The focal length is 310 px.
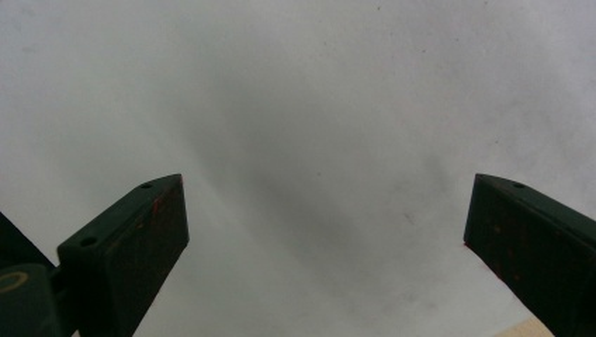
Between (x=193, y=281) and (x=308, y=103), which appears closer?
(x=308, y=103)

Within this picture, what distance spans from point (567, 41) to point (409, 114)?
0.06 m

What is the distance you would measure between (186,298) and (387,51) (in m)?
0.15

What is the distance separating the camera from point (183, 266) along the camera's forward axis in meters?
0.15

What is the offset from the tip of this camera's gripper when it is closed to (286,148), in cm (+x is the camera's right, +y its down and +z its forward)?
(-1.4, -1.5, 2.4)

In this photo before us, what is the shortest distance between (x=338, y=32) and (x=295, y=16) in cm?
1.9

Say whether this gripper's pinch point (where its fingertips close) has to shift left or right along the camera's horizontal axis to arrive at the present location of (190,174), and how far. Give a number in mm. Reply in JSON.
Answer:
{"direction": "left", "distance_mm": 59}

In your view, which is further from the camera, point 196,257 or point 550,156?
point 196,257

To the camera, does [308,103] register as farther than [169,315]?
No

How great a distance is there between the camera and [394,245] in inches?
5.59

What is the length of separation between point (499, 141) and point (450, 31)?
5.0 centimetres

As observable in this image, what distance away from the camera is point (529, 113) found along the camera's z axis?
0.12 metres

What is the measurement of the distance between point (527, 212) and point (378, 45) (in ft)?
0.27

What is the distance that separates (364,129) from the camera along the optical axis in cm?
13.2

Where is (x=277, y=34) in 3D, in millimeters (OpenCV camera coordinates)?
(-8, -55, 126)

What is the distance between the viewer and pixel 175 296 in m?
0.16

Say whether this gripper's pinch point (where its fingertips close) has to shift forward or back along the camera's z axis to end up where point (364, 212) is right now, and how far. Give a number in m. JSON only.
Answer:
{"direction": "forward", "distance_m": 0.027}

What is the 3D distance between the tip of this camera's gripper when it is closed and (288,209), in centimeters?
3.5

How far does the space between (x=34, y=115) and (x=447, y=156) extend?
192 mm

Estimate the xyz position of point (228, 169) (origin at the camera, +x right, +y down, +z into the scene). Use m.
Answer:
(-0.032, 0.000, 0.141)

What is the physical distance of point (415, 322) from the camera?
0.491 feet

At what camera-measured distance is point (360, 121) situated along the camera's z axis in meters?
0.13

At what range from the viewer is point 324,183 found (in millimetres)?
138

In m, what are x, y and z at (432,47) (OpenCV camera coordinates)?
(0.054, -0.049, 0.122)

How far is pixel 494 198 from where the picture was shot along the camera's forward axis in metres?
0.08
